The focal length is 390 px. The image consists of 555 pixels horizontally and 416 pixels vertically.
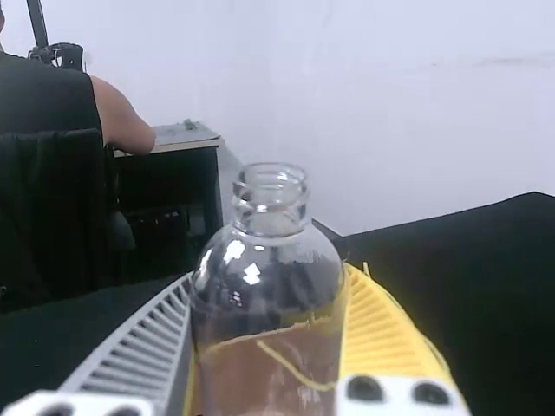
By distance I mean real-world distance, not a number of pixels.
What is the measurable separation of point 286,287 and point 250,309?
0.037 ft

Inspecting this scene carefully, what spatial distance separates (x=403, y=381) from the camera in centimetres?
7.8

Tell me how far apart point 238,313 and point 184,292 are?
0.019 m

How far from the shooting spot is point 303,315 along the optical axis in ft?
0.343

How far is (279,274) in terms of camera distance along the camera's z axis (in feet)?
0.344

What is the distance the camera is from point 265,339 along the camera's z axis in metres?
0.105

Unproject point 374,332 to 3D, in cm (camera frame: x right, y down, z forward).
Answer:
(2.5, 3.2, 10.0)

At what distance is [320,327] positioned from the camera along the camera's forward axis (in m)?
0.106

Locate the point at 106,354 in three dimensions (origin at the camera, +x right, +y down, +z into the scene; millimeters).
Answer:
(-38, 32, 86)

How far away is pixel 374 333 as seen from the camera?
100 mm

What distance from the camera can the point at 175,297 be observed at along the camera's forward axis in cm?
10.9

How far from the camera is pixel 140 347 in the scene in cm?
9.1

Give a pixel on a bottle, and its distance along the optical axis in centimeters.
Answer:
[267, 287], 10.4 centimeters

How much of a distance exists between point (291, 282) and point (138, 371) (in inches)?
1.66
